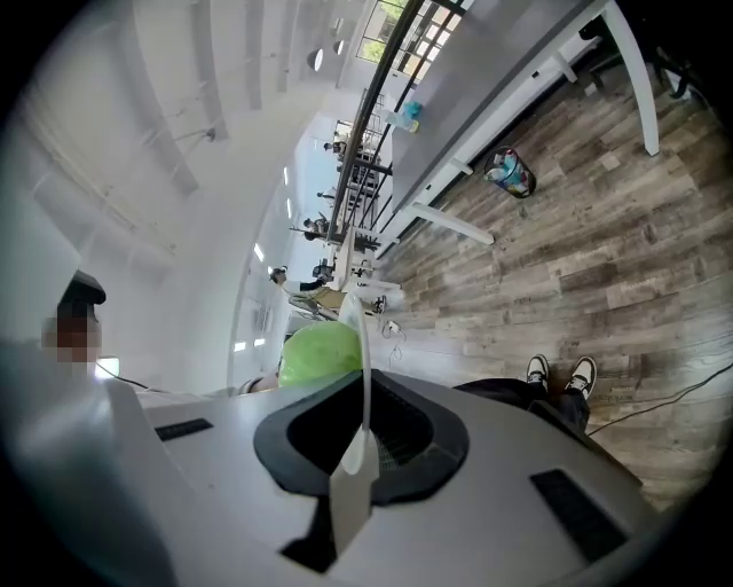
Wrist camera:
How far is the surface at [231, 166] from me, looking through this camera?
1958 mm.

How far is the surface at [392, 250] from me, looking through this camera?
2460 mm.

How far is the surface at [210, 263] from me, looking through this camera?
1830 mm.

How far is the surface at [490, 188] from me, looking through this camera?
932 mm.

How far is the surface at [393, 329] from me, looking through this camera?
2075 mm.

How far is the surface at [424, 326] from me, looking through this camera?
1521 mm.

